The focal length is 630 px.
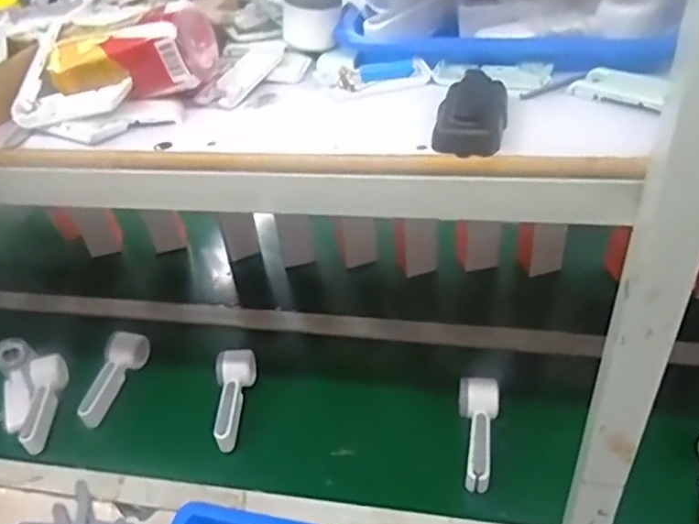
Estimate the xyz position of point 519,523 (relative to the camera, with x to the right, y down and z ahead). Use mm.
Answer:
(225, 346, 838)

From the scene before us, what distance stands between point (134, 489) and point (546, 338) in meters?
0.683

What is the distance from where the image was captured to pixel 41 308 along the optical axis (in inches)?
45.26

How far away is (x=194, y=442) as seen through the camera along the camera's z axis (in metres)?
0.940

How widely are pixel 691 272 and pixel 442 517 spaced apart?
50.6 cm

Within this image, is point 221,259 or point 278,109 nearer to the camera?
point 278,109

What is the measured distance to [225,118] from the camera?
0.565m

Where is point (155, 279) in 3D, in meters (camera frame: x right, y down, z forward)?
(-0.395, 0.036, 1.281)

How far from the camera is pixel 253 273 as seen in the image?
121.1 cm

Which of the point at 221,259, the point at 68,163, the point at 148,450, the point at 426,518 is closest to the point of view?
the point at 68,163

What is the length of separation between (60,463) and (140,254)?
0.455 meters

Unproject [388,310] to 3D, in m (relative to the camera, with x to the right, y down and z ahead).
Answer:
(0.074, 0.091, 1.193)

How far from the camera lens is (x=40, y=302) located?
1154 mm

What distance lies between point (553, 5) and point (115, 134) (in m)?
0.404

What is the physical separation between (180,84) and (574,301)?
0.825 metres

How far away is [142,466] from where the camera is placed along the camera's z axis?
0.919 meters

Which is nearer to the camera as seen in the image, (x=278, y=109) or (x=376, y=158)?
(x=376, y=158)

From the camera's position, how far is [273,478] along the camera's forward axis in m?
0.878

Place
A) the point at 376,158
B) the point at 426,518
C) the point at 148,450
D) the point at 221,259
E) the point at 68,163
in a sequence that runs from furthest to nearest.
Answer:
the point at 221,259 → the point at 148,450 → the point at 426,518 → the point at 68,163 → the point at 376,158

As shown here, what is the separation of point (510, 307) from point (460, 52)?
652 millimetres

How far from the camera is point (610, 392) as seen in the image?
55.2cm

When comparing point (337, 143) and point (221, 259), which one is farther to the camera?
point (221, 259)

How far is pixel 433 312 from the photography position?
117.9 centimetres
